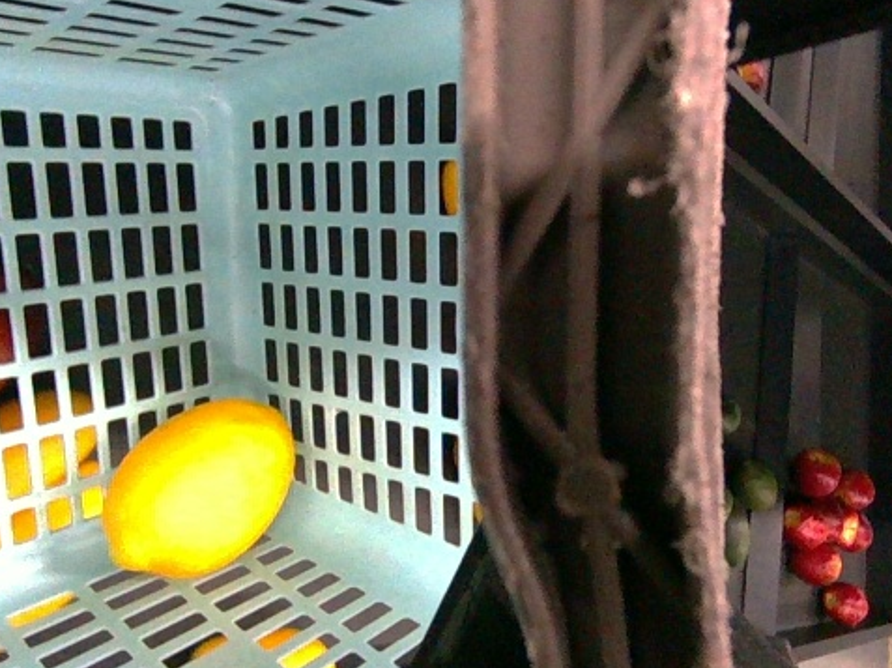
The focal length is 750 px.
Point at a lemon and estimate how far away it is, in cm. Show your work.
Position in the image: (199, 487)
Edges: (145, 435), (254, 544)
Apparent size = sqrt((254 - 145)^2 + (544 - 435)^2) = 154 px
Actual size ≈ 6.3 cm
Depth = focal length * actual size / apparent size = 750 * 6.3 / 154 = 30.7 cm
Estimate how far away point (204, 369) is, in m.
0.337
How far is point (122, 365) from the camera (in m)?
0.308
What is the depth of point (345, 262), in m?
0.302
